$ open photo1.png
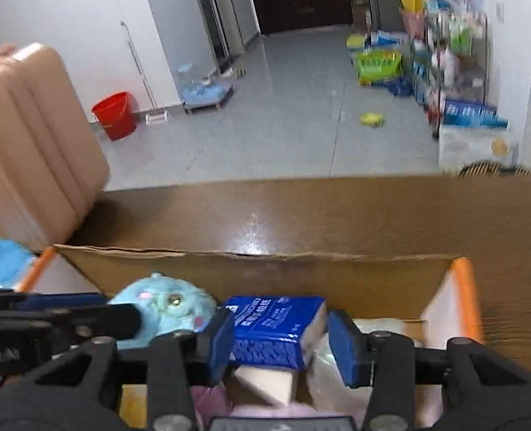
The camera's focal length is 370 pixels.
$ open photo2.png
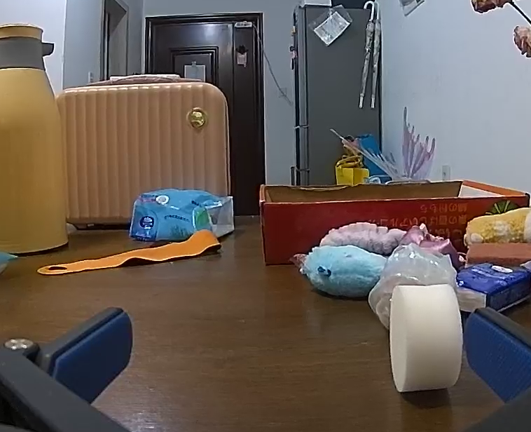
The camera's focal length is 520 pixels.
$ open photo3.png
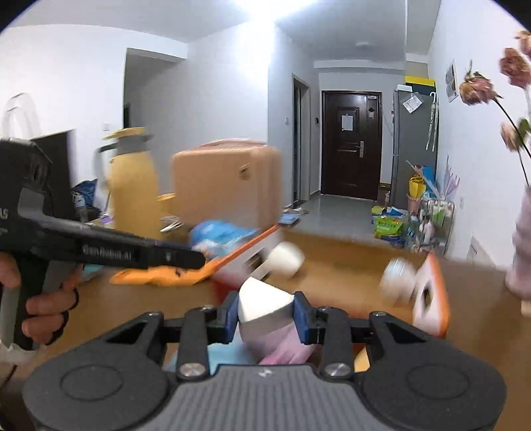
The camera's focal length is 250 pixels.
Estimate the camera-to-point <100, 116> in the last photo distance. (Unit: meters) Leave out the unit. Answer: 2.02
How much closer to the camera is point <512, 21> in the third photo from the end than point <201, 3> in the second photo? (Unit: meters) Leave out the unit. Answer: 3.85
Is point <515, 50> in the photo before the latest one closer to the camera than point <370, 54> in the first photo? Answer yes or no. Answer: yes
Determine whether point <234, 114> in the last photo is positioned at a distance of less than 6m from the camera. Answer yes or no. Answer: yes
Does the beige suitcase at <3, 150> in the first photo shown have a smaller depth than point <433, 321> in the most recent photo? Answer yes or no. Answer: no
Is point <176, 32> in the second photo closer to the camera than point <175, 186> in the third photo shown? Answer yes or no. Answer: no
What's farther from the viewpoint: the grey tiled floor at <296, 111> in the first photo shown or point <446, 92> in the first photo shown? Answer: grey tiled floor at <296, 111> in the first photo shown
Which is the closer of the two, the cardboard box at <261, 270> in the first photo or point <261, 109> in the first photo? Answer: cardboard box at <261, 270> in the first photo
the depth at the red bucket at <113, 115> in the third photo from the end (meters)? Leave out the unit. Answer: 2.65
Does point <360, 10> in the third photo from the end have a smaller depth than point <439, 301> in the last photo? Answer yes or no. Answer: no
